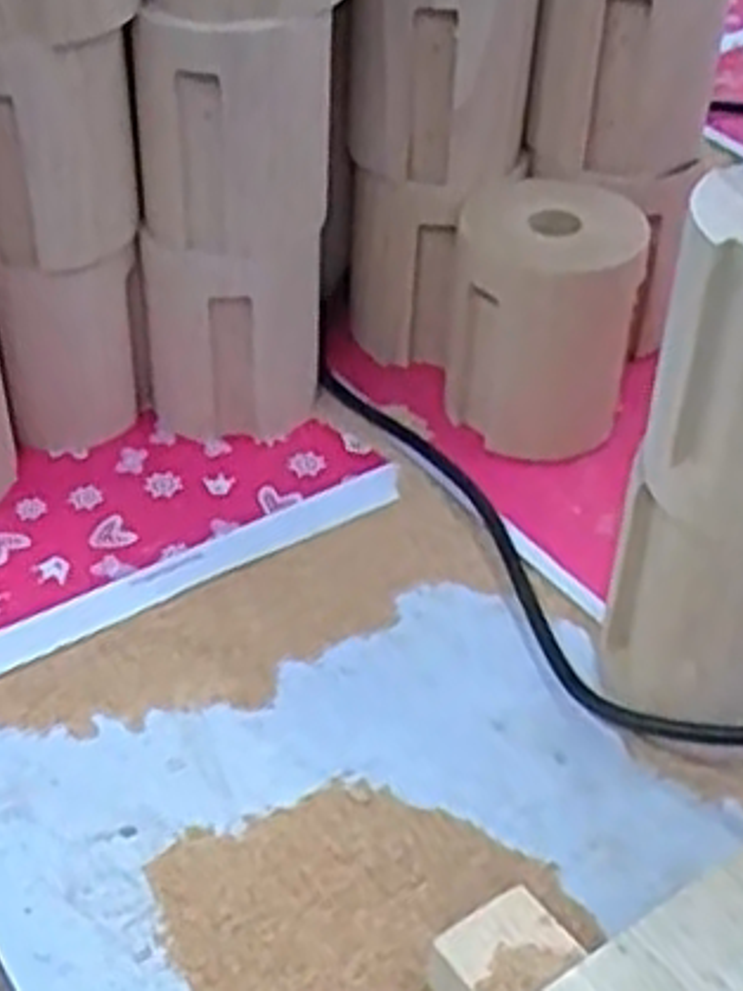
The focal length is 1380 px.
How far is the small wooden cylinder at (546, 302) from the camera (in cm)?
60.9
